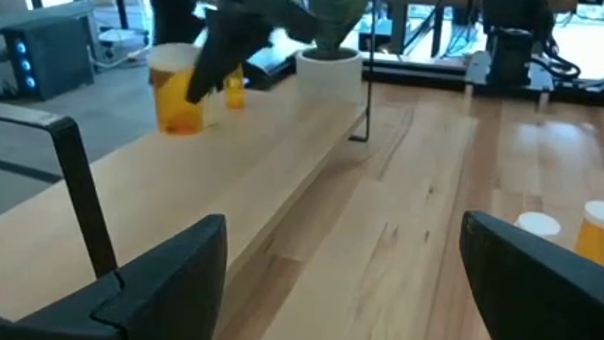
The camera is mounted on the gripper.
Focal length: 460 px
sensor-to-smaller orange bottle at column 233, row 94 distance (centimetres):
54.3
point column 377, row 339 depth from viewpoint (centimetres):
30.0
camera range to point column 162, row 56 (centimetres):
35.0
depth excess of point column 511, row 69 over point column 510, row 239 (centimetres):
60.1
nearest pick (point column 335, row 113, point column 349, row 63):
point column 335, row 113
camera depth of point column 580, row 117 (centimetres):
62.5
